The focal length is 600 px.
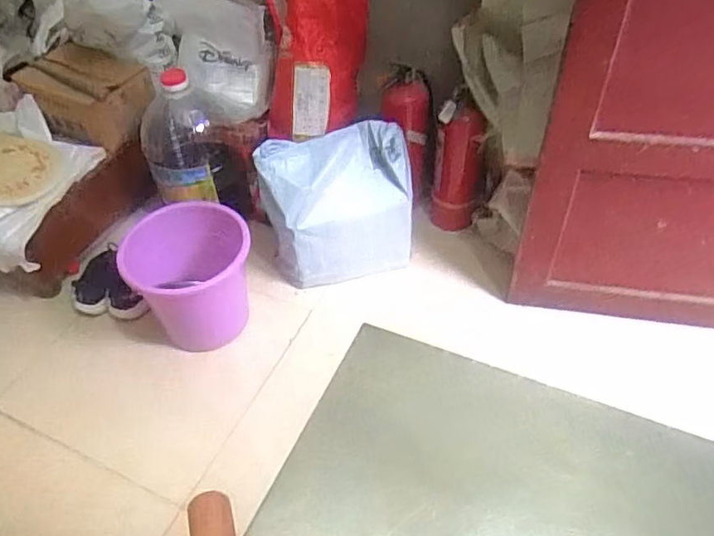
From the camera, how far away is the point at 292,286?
1.67 metres

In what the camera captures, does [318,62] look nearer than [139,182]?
Yes

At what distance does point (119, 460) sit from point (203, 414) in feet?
0.68

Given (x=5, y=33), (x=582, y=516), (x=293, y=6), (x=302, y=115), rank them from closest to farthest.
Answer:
1. (x=582, y=516)
2. (x=293, y=6)
3. (x=302, y=115)
4. (x=5, y=33)

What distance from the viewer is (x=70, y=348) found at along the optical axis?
1573mm

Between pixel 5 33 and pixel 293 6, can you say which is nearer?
pixel 293 6

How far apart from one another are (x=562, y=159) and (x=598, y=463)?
872 millimetres

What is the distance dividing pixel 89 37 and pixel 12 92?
0.927 feet

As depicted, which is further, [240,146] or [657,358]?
[240,146]

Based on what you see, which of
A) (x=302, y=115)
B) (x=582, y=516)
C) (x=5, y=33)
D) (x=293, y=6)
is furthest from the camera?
(x=5, y=33)

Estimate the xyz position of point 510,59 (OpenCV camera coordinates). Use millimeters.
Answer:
(335, -458, 1351)

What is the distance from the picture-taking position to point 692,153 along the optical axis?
1.20 metres

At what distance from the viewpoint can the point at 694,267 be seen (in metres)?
1.41

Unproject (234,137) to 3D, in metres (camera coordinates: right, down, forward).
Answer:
(-0.364, -0.386, 1.770)

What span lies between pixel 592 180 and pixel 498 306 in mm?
487

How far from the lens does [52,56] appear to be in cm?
167.5

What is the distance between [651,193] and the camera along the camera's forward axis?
1273 mm

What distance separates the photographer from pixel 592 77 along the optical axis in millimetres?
1129

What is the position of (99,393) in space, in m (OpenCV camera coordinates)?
(-0.641, 0.312, 1.467)

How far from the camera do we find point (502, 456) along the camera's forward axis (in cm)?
51.9

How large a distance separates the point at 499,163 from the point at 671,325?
595 millimetres

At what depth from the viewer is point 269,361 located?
152.4 cm

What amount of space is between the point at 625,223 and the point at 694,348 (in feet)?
1.47
